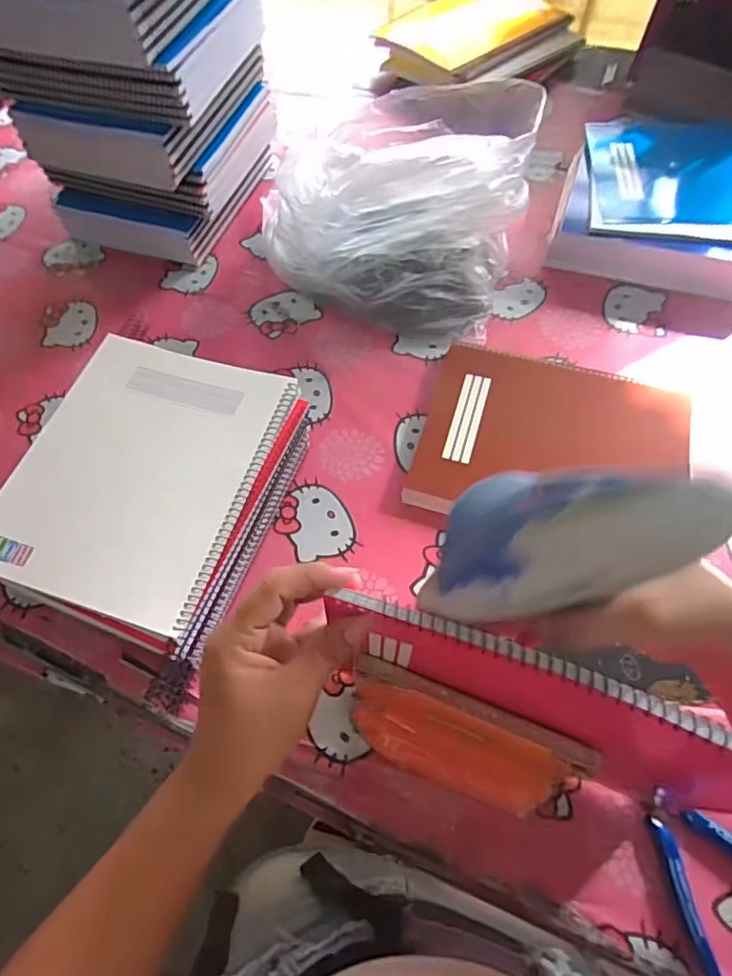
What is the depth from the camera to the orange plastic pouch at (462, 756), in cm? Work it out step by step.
Edges: (355, 689), (568, 780)
Actual size parallel to the image plane: about 17.9 cm
Size in pixels = sqrt((568 - 355)^2 + (780 - 689)^2) = 232 px
Focal length: about 560 px
Distance = focal length * actual size / size in pixels = 560 * 17.9 / 232 = 43.2 cm
